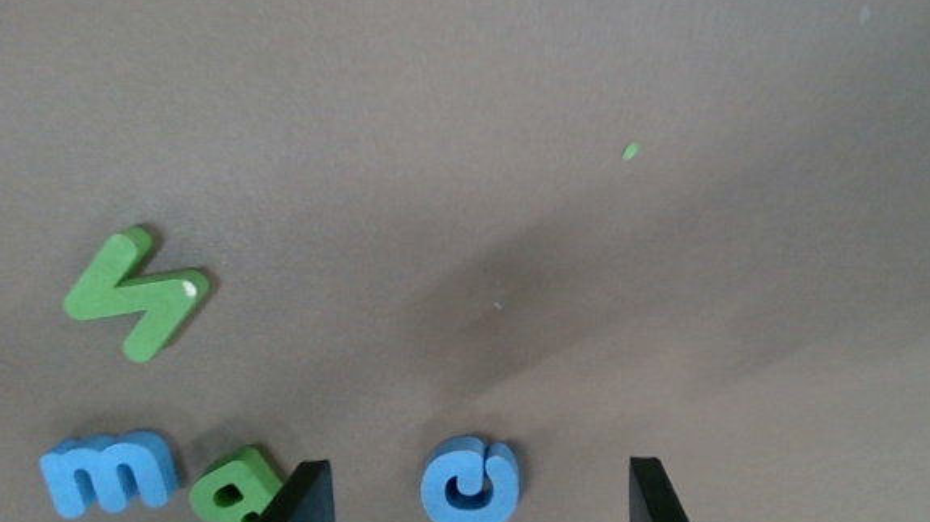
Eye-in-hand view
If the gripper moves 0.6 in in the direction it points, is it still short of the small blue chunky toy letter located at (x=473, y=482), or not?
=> Yep
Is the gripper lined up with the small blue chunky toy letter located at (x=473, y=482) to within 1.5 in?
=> Yep
